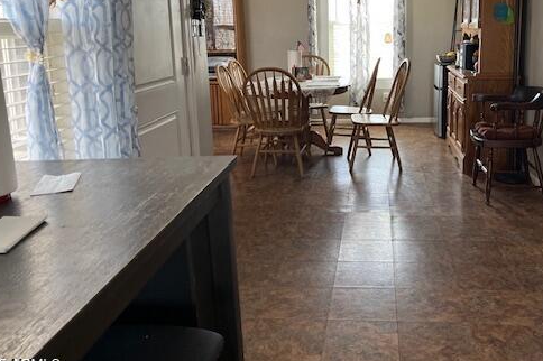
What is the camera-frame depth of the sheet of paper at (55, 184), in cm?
113.9
